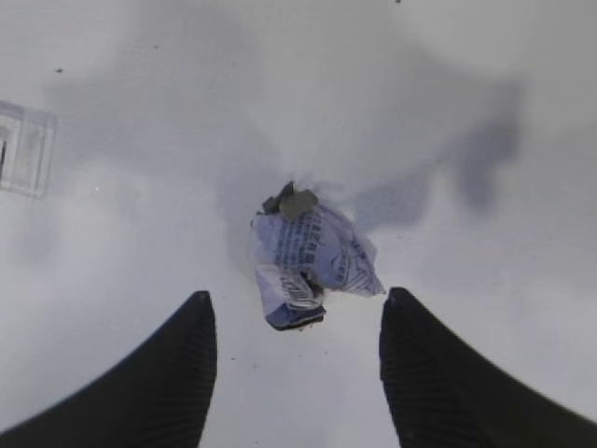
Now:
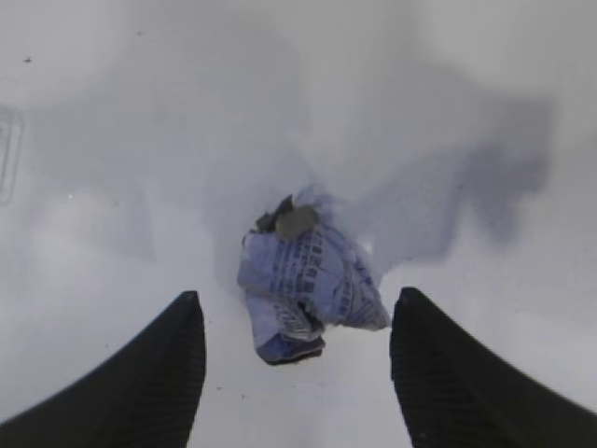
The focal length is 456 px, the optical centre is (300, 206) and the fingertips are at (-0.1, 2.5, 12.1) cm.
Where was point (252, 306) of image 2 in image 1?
[260, 278]
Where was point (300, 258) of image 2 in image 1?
[301, 234]
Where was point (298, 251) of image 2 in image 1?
[299, 229]
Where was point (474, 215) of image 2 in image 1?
[453, 187]
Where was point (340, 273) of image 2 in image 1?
[337, 247]
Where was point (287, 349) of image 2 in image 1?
[293, 316]
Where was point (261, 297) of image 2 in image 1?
[268, 270]
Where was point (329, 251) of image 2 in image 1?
[327, 229]
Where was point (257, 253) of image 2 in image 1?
[264, 231]
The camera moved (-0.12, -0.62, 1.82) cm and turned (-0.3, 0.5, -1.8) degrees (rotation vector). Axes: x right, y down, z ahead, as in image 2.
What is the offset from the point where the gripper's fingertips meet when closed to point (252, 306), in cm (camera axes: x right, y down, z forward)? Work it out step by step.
In image 1: (260, 278)
Lens distortion: small
Corrected for the turn = (260, 278) rotated by (0.3, -0.5, 1.8) degrees = (254, 274)
Shift in y = 274 - 306 = -32 px
Pixels from centre = 274 - 206 = 68 px
Depth = (focal length * move down - pixels from centre * move ahead) / shift = (456 * (-0.62) - 68 * 1.82) / (-32) = (-282.72 - 123.76) / (-32) = -406.48 / (-32) = 12.7 cm
Right of the camera = (x - centre x) * depth / focal length = (252 - 300) * 12.7 / 456 = -1.3 cm
Down from the camera = (y - centre y) * depth / focal length = (306 - 206) * 12.7 / 456 = 2.8 cm
From the fingertips = (right, down, depth) - fingertips = (-1.3, 2.8, 12.7) - (-0.1, 2.5, 12.1) = (-1.2, 0.3, 0.6) cm
Between the fingers? yes
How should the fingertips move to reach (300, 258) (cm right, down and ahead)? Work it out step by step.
In image 1: (301, 234)
Lens distortion: small
Corrected for the turn = (301, 234) rotated by (0.3, -0.5, 1.8) degrees = (296, 232)
Shift in y = 232 - 258 = -26 px
Pixels from centre = 232 - 206 = 26 px
Depth = (focal length * move down - pixels from centre * move ahead) / shift = (456 * (-0.62) - 26 * 1.82) / (-26) = (-282.72 - 47.32) / (-26) = -330.04 / (-26) = 12.7 cm
Right of the camera = (x - centre x) * depth / focal length = (300 - 300) * 12.7 / 456 = 0.0 cm
Down from the camera = (y - centre y) * depth / focal length = (258 - 206) * 12.7 / 456 = 1.4 cm
From the fingertips = (right, down, depth) - fingertips = (0.0, 1.4, 12.7) - (-0.1, 2.5, 12.1) = (0.1, -1.1, 0.6) cm
Between the fingers? maybe
